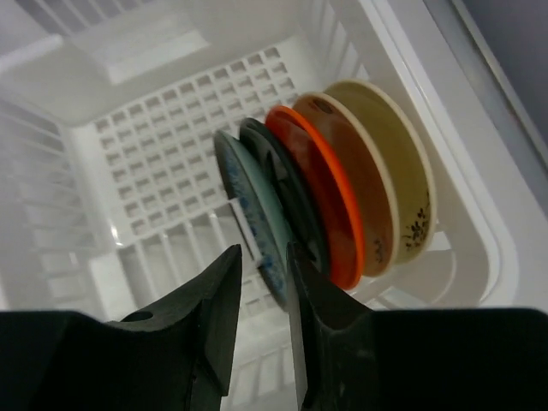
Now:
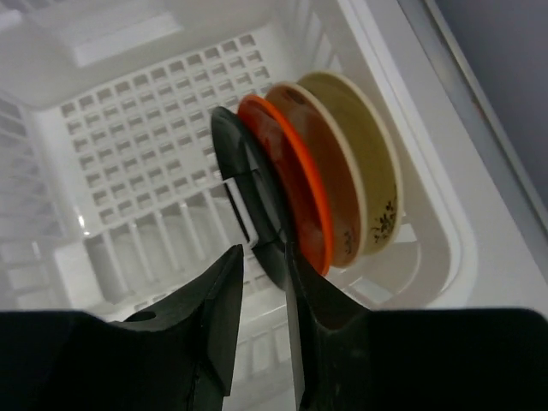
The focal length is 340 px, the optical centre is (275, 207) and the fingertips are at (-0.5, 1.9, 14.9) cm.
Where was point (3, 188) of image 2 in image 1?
[42, 201]
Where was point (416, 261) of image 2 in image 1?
[451, 270]
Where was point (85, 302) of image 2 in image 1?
[119, 311]
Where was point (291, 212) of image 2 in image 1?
[321, 220]
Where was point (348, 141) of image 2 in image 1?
[377, 148]
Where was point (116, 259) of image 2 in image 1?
[147, 268]
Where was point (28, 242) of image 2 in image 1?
[66, 253]
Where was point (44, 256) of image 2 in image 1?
[81, 266]
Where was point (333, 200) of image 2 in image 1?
[363, 208]
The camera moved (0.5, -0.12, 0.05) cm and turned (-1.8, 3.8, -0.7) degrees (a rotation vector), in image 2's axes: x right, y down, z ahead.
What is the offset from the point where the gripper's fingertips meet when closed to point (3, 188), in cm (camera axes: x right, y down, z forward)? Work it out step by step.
Same point in image 1: (42, 201)
Lens distortion: small
With the camera's turn undone = (42, 201) rotated by (1.8, -3.8, 0.7) degrees = (7, 187)
Shift in x = 7 − 3 = 4 px, too small to triangulate
Depth by eye ≈ 26.8 cm
Right of the camera ≈ -21.8 cm
Down from the camera ≈ -1.5 cm
From the fingertips = (right, down, depth) − fingertips = (-21.8, -1.5, 26.8) − (-0.5, 1.9, 14.9) = (-21.3, -3.4, 11.9) cm
Would closing now pinch that exact spot? no
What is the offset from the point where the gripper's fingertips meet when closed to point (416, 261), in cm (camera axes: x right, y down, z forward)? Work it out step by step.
Same point in image 1: (451, 270)
Lens distortion: small
With the camera's turn undone = (451, 270) rotated by (1.8, -3.8, 0.7) degrees = (422, 259)
Shift in x = 422 − 416 = 6 px, too small to triangulate
Depth by eye ≈ 24.3 cm
Right of the camera = (x − centre x) × depth / focal length = (416 − 275) × 24.3 / 340 = 10.1 cm
Down from the camera = (y − centre y) × depth / focal length = (261 − 207) × 24.3 / 340 = 3.9 cm
From the fingertips = (right, down, depth) − fingertips = (10.1, 3.9, 24.3) − (-0.5, 1.9, 14.9) = (10.6, 2.0, 9.4) cm
Would closing now pinch that exact spot? no
